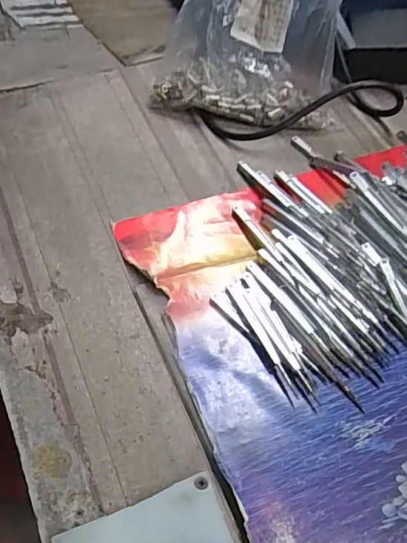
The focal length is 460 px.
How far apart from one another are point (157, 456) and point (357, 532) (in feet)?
0.405

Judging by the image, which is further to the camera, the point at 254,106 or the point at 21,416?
the point at 254,106

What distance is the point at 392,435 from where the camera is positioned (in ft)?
0.925

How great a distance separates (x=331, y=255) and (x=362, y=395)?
104mm

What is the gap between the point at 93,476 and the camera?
0.252m

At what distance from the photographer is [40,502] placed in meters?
0.240

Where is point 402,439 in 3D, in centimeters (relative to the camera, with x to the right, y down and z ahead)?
(12.5, 10.6, 28.1)

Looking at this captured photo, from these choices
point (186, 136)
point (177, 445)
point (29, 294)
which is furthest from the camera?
point (186, 136)

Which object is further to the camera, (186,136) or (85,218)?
(186,136)

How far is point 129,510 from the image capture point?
23.4cm

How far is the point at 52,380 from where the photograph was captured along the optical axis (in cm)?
28.9

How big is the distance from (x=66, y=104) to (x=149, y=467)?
337 mm

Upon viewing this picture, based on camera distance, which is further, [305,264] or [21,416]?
[305,264]

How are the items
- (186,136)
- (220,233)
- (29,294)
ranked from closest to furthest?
(29,294), (220,233), (186,136)

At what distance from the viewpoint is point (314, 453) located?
0.887 feet

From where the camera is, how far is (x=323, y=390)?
0.976 feet

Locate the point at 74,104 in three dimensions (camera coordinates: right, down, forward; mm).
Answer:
(-116, -143, 452)

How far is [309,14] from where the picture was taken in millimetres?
438

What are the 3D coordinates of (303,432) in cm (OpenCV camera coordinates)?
(6.2, 10.1, 27.8)

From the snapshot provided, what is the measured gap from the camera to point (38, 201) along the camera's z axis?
15.02 inches

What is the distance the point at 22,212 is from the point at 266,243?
0.189 m

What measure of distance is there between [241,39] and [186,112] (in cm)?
7.2

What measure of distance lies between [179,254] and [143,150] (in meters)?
0.116
